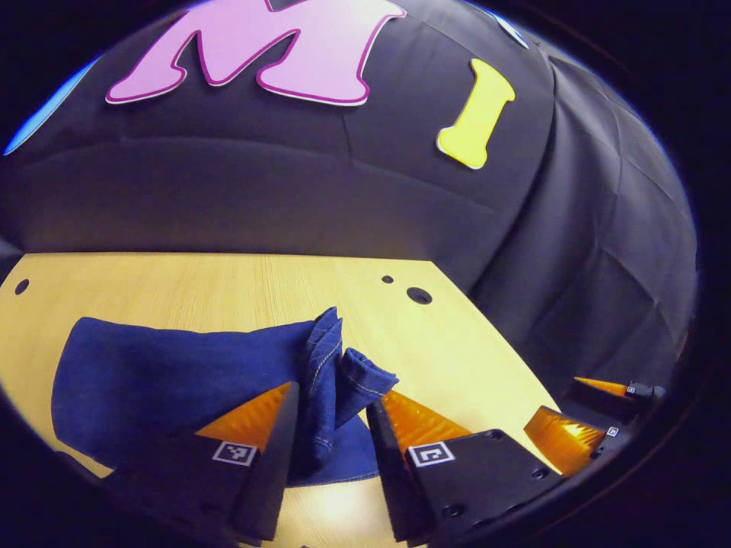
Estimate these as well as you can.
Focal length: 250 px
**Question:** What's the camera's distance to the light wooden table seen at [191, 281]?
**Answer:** 33.6 cm

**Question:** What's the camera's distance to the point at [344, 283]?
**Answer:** 46.4 cm

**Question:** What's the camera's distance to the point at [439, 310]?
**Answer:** 49.3 cm

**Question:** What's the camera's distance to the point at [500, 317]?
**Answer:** 71.0 cm

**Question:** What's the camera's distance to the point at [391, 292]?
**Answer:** 48.8 cm

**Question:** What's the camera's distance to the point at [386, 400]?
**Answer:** 11.1 cm

